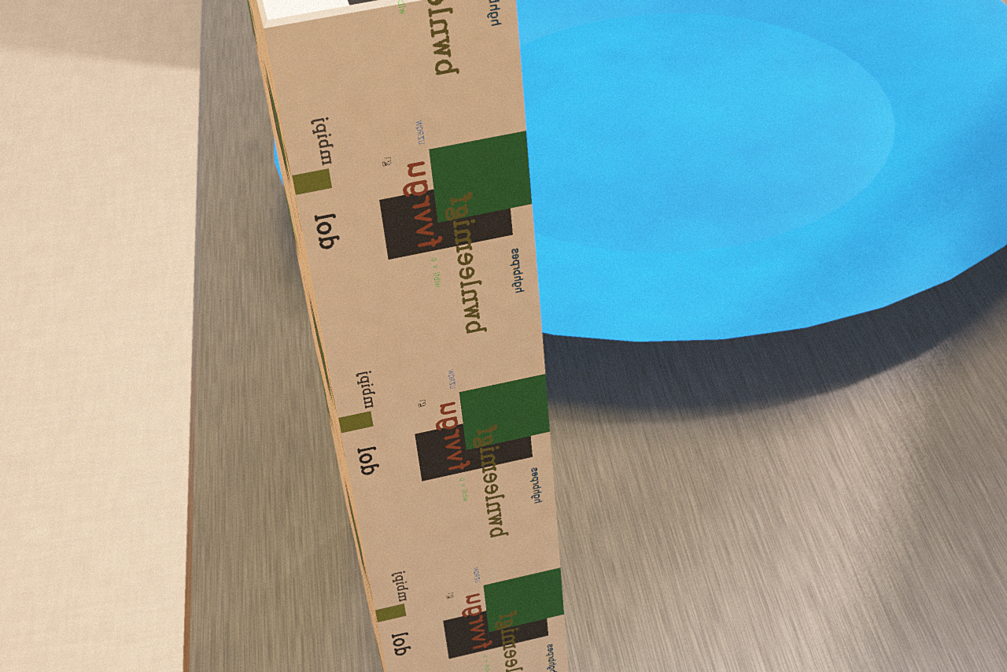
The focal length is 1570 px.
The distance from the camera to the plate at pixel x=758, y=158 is 52 cm.
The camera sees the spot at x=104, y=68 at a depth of 251 cm.
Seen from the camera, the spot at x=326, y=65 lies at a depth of 23 cm.
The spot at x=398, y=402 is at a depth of 28 cm.
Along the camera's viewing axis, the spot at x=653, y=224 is 49 cm out.
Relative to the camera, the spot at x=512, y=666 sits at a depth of 33 cm.
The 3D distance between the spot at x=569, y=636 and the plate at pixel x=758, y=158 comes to 20 cm.
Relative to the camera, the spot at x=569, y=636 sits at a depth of 37 cm.
